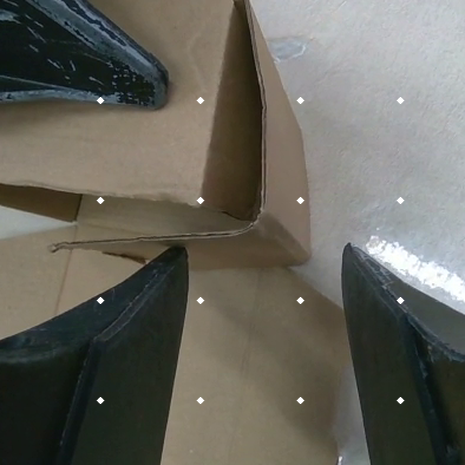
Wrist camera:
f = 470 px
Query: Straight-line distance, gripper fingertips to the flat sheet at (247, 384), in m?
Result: 0.077 m
